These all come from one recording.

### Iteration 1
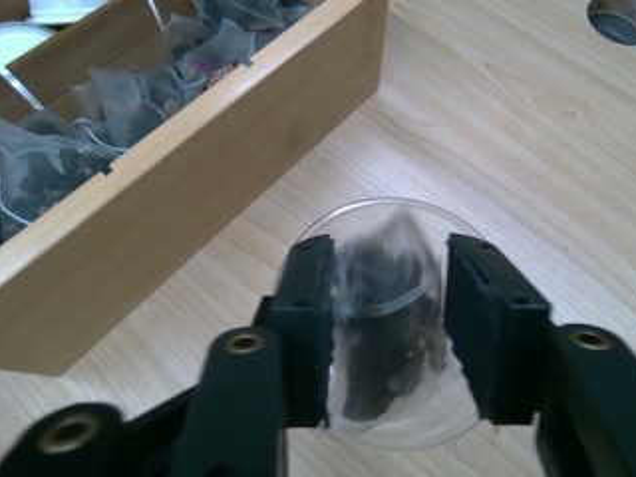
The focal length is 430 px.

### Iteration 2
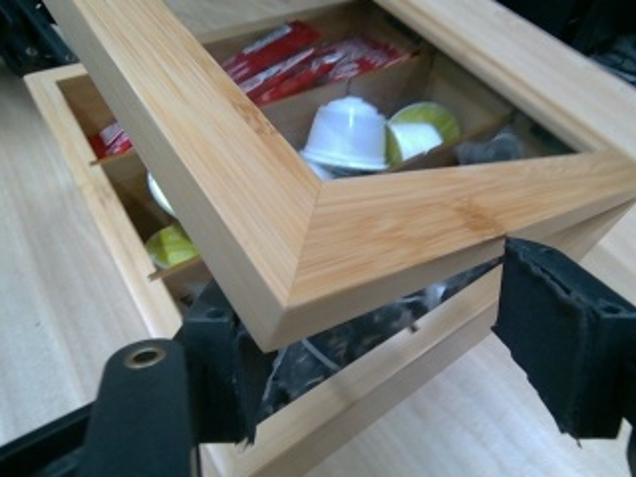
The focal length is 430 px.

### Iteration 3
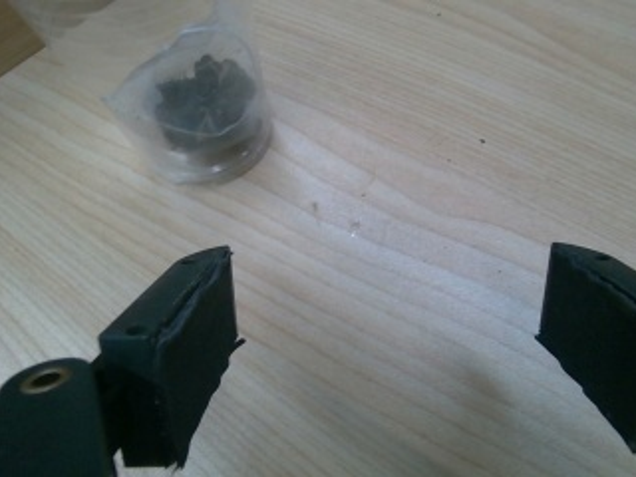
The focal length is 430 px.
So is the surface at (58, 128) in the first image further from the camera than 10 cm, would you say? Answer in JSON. {"value": true}
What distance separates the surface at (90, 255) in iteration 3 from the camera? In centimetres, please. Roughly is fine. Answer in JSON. {"value_cm": 15}
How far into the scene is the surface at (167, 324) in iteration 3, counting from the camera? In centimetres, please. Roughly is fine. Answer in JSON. {"value_cm": 7}
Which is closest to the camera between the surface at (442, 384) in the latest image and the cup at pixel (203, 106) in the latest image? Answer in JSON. {"value": "surface at (442, 384) in the latest image"}
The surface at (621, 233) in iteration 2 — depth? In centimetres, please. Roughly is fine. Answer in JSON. {"value_cm": 29}
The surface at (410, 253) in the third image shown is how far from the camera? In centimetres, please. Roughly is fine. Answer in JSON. {"value_cm": 14}
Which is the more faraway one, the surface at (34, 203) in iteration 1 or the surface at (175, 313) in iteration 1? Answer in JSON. {"value": "surface at (175, 313) in iteration 1"}
